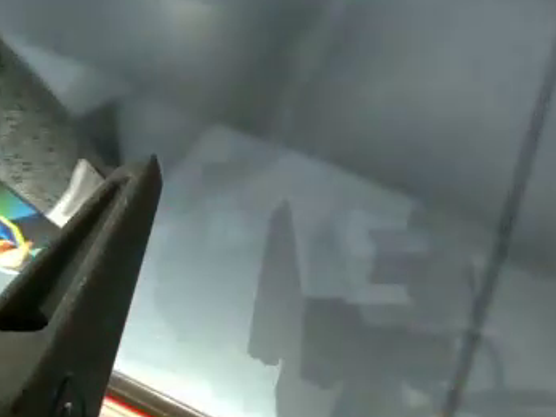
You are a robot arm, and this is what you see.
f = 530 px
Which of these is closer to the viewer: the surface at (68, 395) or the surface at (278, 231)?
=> the surface at (68, 395)
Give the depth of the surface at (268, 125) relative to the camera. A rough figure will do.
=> 0.27 m
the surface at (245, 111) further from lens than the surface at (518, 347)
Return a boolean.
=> true
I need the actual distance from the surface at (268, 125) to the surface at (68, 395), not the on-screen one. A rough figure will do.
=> 0.20 m
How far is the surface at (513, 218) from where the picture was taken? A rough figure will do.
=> 0.24 m
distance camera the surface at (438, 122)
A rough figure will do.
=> 0.27 m
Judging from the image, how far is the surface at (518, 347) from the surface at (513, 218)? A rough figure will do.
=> 0.06 m
